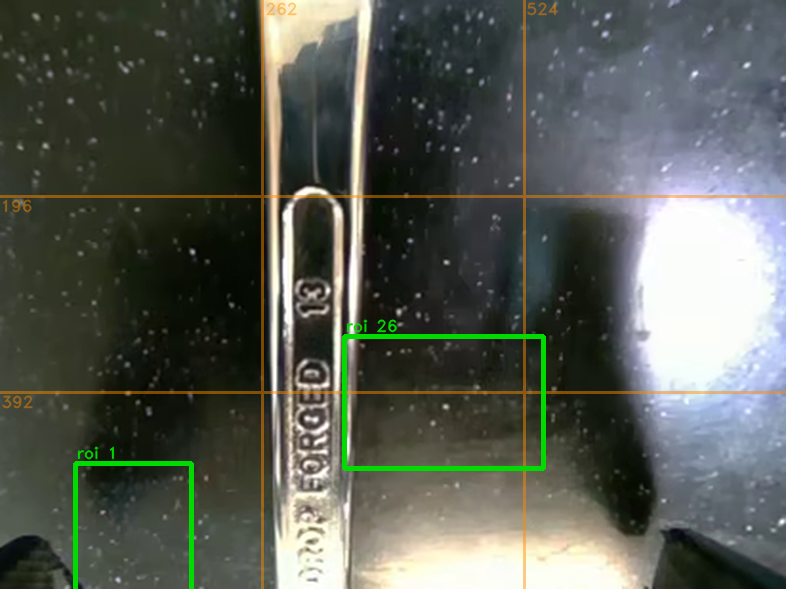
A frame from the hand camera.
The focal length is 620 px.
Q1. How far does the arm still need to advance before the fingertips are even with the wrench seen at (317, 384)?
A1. About 1.0 centimeters

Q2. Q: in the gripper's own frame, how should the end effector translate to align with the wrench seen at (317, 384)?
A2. Left: 0.4 centimeters / up: 2.9 centimeters

